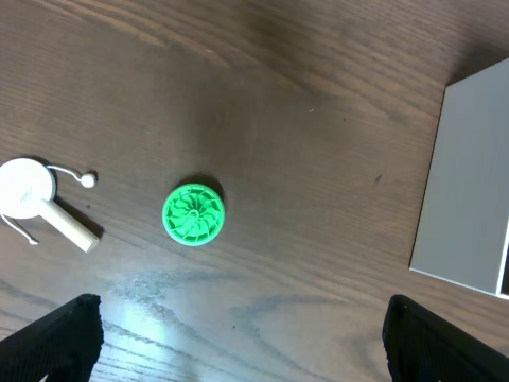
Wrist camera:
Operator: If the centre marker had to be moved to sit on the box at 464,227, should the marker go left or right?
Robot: right
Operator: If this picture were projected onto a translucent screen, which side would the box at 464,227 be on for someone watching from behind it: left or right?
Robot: left
